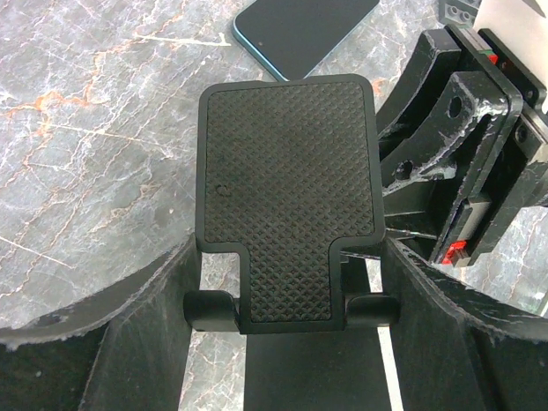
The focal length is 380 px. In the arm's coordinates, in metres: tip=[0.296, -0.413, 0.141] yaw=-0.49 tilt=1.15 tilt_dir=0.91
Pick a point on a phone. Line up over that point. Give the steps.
Phone: pixel (298, 22)
Where the gripper would land: (298, 248)
Offset right in the picture ≈ 0.044 m
Offset up in the picture ≈ 0.199 m
Picture right, in the arm's axes = (cos(yaw), sin(yaw)) = (cos(-0.49), sin(-0.49)) = (0.882, -0.471)
Picture up, in the arm's axes = (-sin(yaw), cos(yaw)) = (0.471, 0.882)
Move = offset right × picture right + offset up × picture up = 0.044 × (0.882, -0.471) + 0.199 × (0.471, 0.882) = (0.133, 0.155) m
Goal = tip + move = (0.296, -0.413) + (0.133, 0.155) = (0.429, -0.258) m
Distance to move = √(0.133² + 0.155²) = 0.204 m
Already lined up (within 0.02 m)? 0.204 ≥ 0.02, so no
